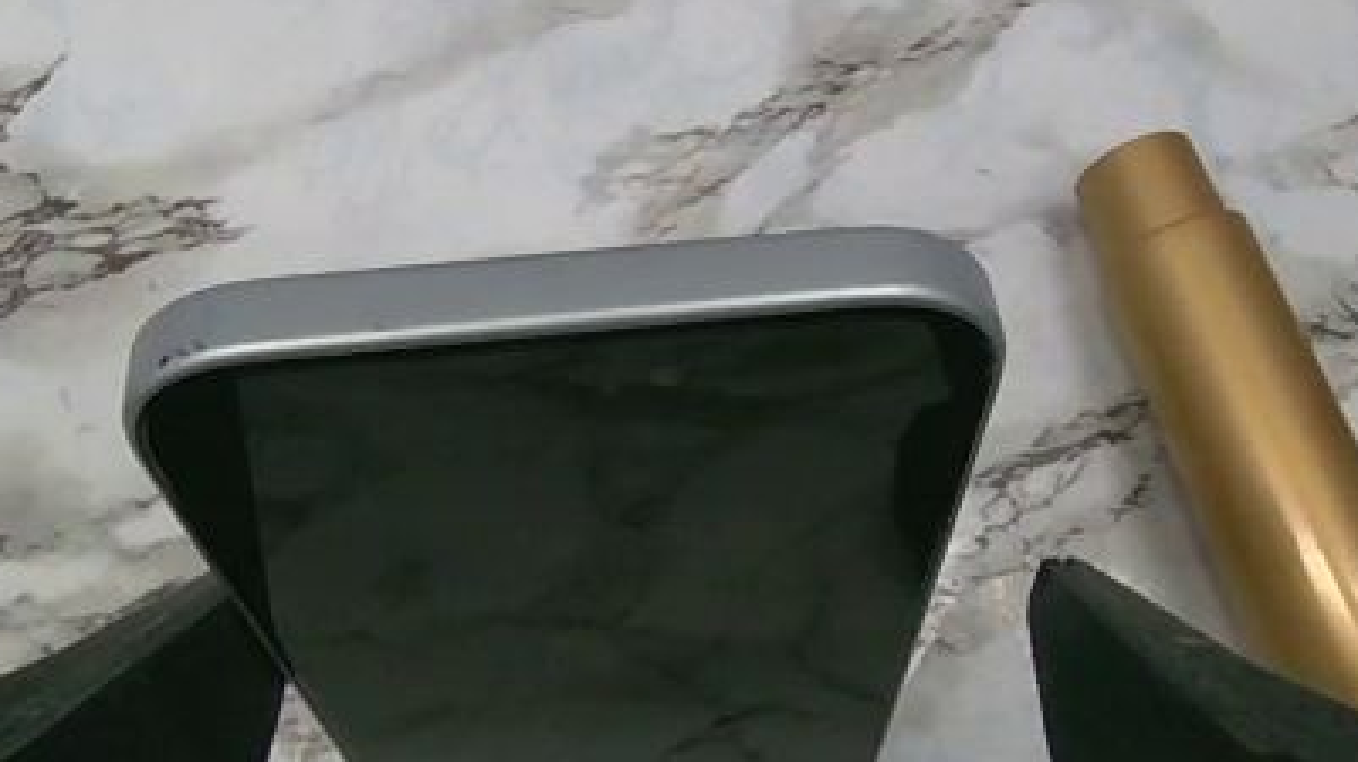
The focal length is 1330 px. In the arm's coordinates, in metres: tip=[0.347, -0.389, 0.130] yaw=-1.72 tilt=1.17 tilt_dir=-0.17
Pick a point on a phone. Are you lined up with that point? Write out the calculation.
Phone: pixel (580, 530)
Spot straight below the gripper: (656, 596)
Gap right in the picture ≈ -0.007 m
Gap up in the picture ≈ 0.002 m
Picture right, in the arm's axes = (cos(yaw), sin(yaw)) = (cos(-1.72), sin(-1.72)) = (-0.149, -0.989)
Picture up, in the arm's axes = (-sin(yaw), cos(yaw)) = (0.989, -0.149)
Move = gap right × picture right + gap up × picture up = -0.007 × (-0.149, -0.989) + 0.002 × (0.989, -0.149) = (0.003, 0.007) m
Target = tip + move = (0.347, -0.389) + (0.003, 0.007) = (0.350, -0.382) m
Distance to move = √(0.003² + 0.007²) = 0.008 m
Lined up (within 0.02 m)? 0.008 < 0.02, so yes
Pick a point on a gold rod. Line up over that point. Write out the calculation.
Gold rod: pixel (1332, 601)
Spot straight below the gripper: (656, 596)
Gap right in the picture ≈ 0.120 m
Gap up in the picture ≈ 0.014 m
Picture right, in the arm's axes = (cos(yaw), sin(yaw)) = (cos(-1.72), sin(-1.72)) = (-0.149, -0.989)
Picture up, in the arm's axes = (-sin(yaw), cos(yaw)) = (0.989, -0.149)
Move = gap right × picture right + gap up × picture up = 0.120 × (-0.149, -0.989) + 0.014 × (0.989, -0.149) = (-0.004, -0.121) m
Target = tip + move = (0.347, -0.389) + (-0.004, -0.121) = (0.343, -0.510) m
Distance to move = √((-0.004)² + (-0.121)²) = 0.121 m
Lined up before the move (within 0.02 m)? 0.121 ≥ 0.02, so no
